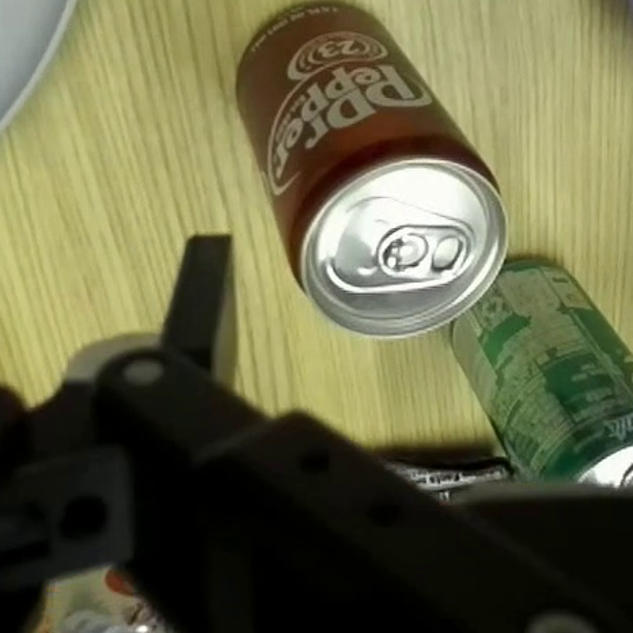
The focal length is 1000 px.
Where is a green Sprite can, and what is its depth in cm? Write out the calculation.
Pixel: (572, 379)
Edge pixels: (501, 446), (628, 349)
Size in the image = √((628 − 501)² + (446 − 349)²) = 160 px
True size ≈ 5.5 cm
Depth = focal length × true size / size in the image = 1000 × 5.5 / 160 = 34.4 cm
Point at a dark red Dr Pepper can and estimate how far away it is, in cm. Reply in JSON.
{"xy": [342, 101], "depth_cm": 26.2}
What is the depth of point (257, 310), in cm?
38.2
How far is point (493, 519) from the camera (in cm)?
9.4
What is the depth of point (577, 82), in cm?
35.8
